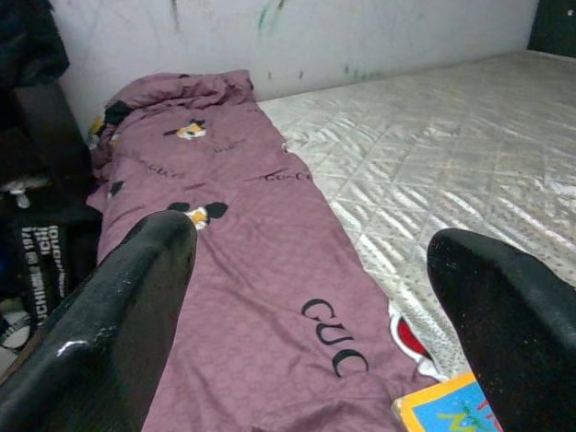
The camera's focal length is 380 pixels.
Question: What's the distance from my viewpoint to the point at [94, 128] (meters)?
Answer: About 1.209 meters.

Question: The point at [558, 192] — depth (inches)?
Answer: About 29.0 inches.

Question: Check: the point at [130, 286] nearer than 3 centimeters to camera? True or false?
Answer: False.

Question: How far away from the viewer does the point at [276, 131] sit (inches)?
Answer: About 42.2 inches.

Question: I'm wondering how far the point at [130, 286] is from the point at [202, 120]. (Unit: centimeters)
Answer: About 115.6 centimeters.

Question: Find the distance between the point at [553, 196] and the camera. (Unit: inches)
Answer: About 28.5 inches.

